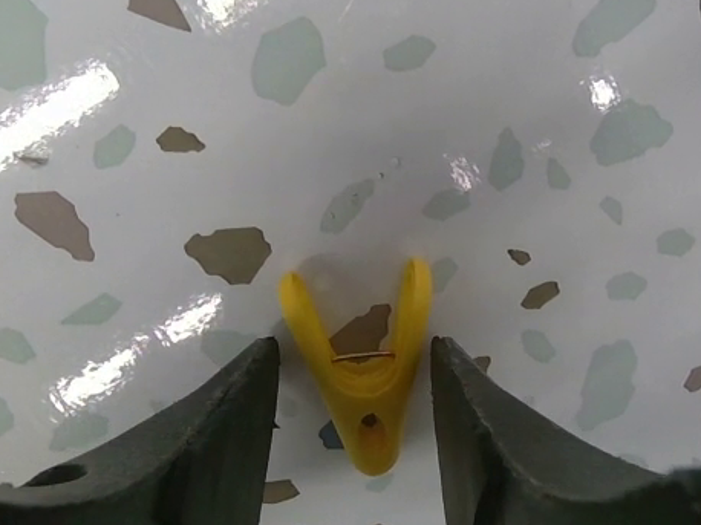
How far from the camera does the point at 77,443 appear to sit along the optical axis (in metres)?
0.162

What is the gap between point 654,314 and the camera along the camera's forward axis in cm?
15.3

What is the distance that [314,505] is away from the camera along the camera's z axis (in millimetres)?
170

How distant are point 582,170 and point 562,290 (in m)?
0.031

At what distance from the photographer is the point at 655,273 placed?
0.149 metres

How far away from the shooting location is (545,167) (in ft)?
0.460

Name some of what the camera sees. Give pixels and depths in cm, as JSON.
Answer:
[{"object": "yellow clothespin", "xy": [357, 374], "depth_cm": 15.2}]

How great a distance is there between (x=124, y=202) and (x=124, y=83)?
0.027 meters

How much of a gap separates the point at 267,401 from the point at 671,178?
0.360ft

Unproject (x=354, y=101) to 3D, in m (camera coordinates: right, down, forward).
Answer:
(0.001, -0.036, 0.135)

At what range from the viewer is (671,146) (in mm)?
139

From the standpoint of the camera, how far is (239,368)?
0.403 feet

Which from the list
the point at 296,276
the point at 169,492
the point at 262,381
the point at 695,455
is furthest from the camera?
the point at 695,455

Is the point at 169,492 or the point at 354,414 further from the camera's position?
the point at 354,414

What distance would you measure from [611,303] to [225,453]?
0.107 m

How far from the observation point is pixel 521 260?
148 mm

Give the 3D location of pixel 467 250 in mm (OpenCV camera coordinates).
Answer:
(29, -3, 147)

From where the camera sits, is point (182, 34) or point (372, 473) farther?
point (372, 473)
